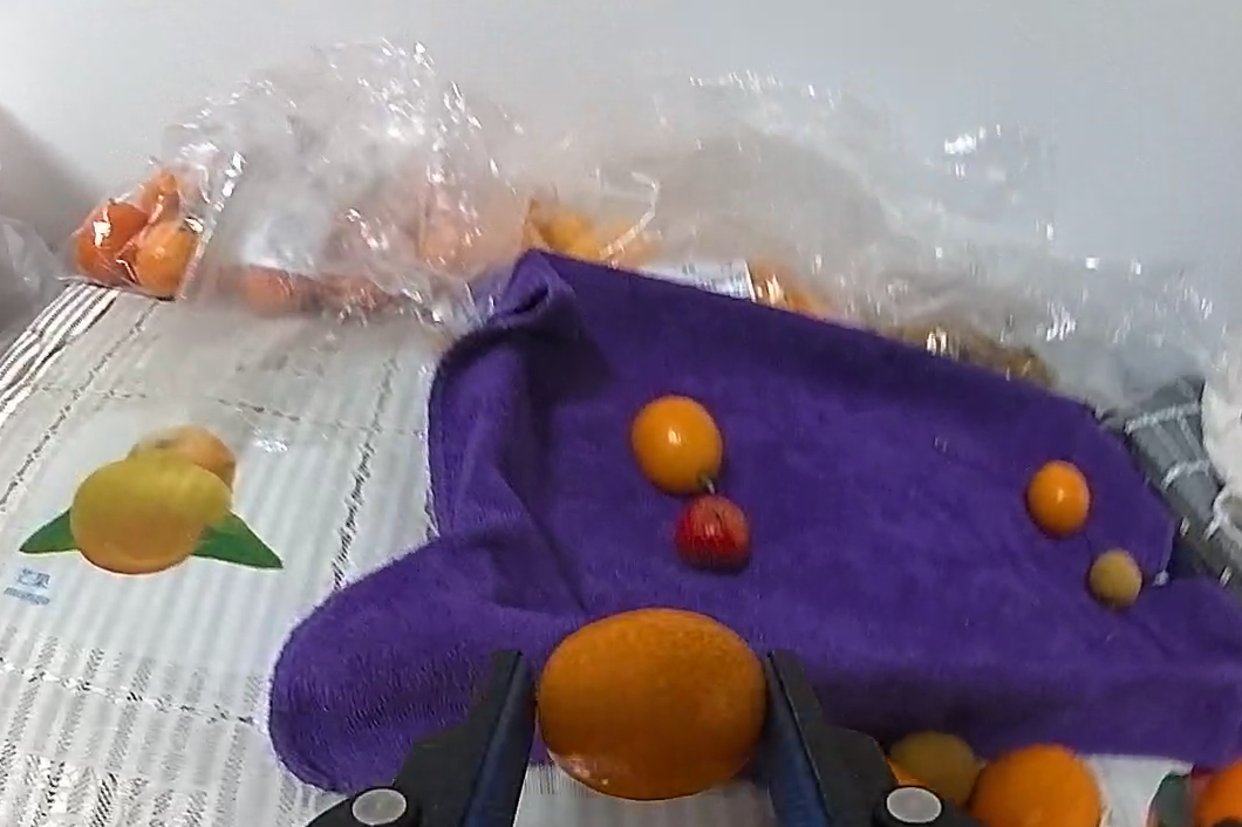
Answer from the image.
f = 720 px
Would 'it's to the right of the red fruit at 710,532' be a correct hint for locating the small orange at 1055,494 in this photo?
Yes.
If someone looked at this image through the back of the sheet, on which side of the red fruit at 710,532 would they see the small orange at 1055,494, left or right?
Left.
